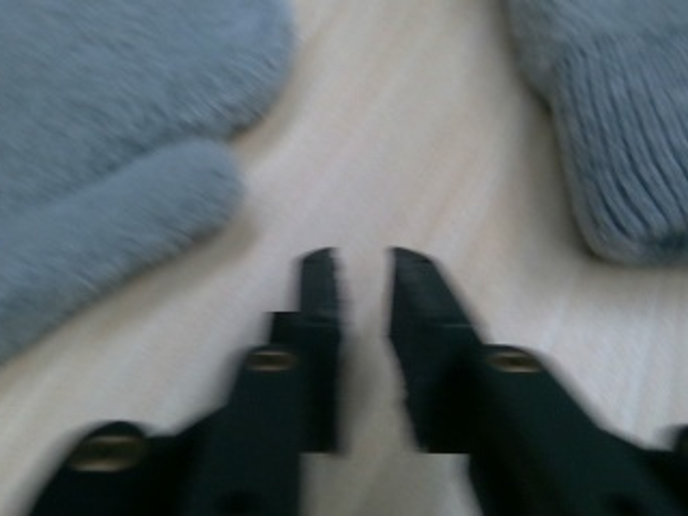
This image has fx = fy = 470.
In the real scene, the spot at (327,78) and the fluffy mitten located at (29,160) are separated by 4.0 inches, point to point.
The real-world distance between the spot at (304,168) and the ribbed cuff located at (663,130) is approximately 4.0 inches.
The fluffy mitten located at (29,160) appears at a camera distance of 5.0 inches.
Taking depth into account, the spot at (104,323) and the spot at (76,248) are 1.0 inches apart.
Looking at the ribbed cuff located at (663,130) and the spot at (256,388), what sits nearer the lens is the spot at (256,388).
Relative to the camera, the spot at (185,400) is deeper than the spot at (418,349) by 1.6 inches.
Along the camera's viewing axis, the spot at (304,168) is 6.1 inches out.
